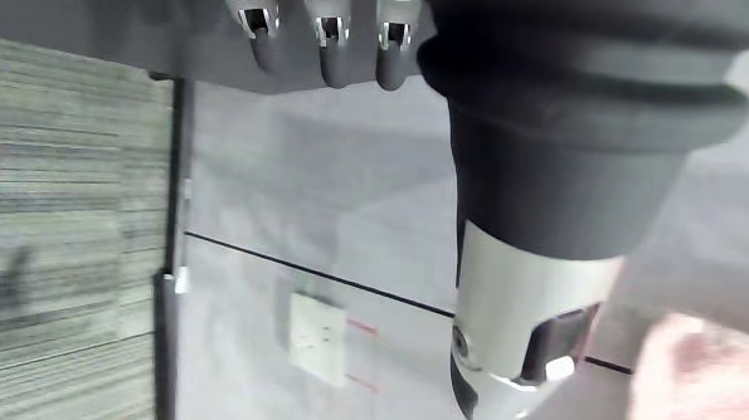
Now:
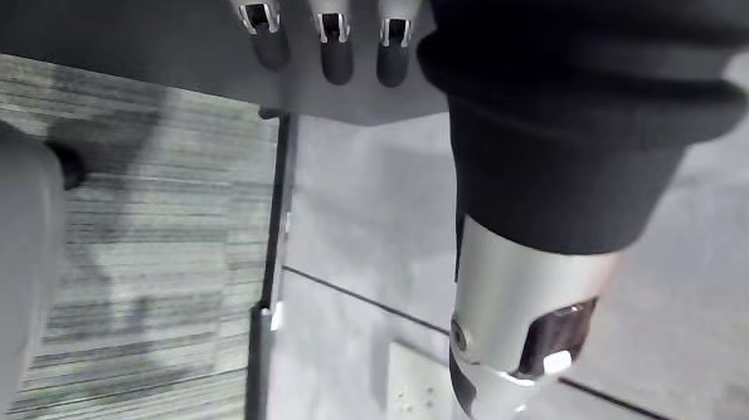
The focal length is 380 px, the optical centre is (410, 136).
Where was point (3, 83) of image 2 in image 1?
out of view
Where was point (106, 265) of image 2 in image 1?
out of view
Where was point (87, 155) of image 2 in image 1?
out of view
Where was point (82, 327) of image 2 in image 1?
out of view
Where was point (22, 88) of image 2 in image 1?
out of view
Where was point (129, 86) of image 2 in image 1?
out of view
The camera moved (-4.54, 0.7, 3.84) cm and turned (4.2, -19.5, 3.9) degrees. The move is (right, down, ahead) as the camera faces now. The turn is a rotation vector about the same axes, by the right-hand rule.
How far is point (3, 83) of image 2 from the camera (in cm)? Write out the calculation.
In image 1: out of view, so can't triangulate
Depth ≈ 46.7 cm
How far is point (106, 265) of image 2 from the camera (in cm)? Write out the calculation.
In image 1: out of view, so can't triangulate
Depth ≈ 52.2 cm
